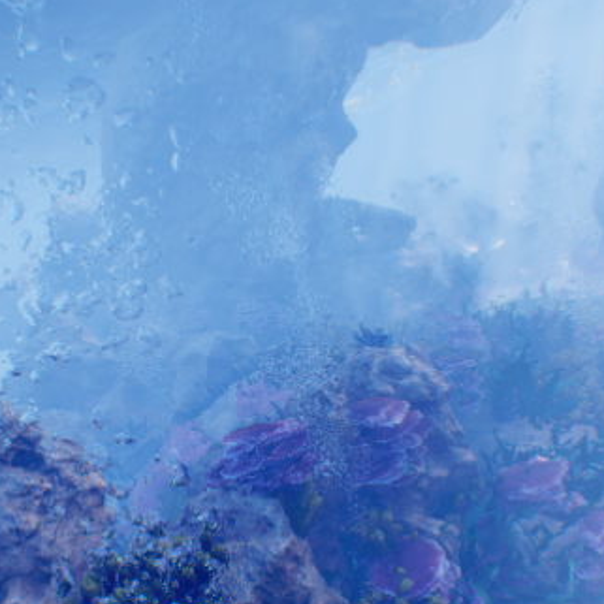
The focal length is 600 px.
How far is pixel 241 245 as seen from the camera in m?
22.3

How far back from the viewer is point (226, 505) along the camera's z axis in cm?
668

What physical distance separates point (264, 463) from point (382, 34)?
17.8 m

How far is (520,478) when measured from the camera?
342 inches

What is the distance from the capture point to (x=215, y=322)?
20820 mm

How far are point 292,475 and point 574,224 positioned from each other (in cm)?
2938

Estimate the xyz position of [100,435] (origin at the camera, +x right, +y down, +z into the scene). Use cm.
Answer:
(-620, 413, 1752)

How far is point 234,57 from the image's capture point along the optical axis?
67.5 feet

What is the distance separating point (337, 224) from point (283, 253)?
8.82 feet

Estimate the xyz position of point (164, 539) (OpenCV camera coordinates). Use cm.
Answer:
(-155, 268, 638)

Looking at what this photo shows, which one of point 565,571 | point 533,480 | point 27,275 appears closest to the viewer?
point 565,571

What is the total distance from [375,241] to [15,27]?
13351mm

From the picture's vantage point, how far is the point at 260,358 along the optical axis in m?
17.5

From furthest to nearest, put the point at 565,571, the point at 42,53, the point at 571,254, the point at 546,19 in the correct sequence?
the point at 546,19
the point at 571,254
the point at 42,53
the point at 565,571

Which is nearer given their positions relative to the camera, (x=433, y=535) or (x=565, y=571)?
(x=565, y=571)

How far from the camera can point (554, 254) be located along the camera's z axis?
30.9 m

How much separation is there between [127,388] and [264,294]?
19.7 feet

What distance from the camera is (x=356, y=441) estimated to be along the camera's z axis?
7917mm

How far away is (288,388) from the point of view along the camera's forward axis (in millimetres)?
14256

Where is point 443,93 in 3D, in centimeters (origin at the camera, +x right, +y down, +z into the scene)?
(1676, -2503, 8014)

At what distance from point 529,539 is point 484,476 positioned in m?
1.80

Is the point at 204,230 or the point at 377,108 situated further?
the point at 377,108
